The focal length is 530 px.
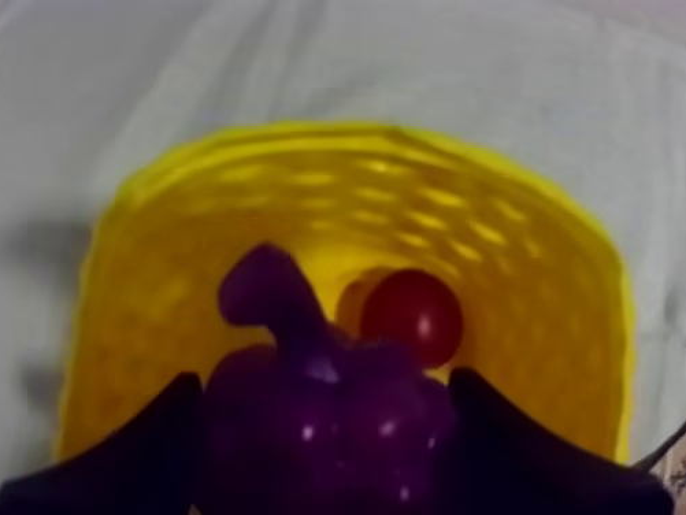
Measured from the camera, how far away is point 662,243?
320mm

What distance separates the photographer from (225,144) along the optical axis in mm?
198

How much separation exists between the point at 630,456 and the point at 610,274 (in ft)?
0.543

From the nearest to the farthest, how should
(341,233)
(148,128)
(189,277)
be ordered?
1. (189,277)
2. (341,233)
3. (148,128)

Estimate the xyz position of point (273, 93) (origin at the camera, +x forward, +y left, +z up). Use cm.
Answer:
(32.7, 4.4, 10.5)

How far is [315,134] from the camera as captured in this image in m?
0.199

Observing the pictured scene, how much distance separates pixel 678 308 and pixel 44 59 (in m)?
0.490

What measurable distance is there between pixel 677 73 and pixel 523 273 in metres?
0.297

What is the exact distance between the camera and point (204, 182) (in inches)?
8.26

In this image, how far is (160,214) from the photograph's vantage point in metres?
0.204

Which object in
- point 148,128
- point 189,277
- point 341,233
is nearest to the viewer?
point 189,277

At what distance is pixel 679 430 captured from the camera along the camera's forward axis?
0.280 meters

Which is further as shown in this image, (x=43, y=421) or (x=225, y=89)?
(x=225, y=89)

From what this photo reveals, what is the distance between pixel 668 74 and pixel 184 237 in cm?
39.7

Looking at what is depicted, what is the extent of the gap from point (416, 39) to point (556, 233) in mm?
206

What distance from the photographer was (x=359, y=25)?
0.348 meters

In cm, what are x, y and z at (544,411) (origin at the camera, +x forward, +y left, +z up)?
(20.2, -8.4, -6.3)

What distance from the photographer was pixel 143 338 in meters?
0.212

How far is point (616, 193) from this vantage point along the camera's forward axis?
326 millimetres

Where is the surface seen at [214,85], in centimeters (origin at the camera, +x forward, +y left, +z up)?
(32.8, 8.3, 11.3)

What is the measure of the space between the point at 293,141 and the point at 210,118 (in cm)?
14.4

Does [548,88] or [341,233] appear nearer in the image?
[341,233]
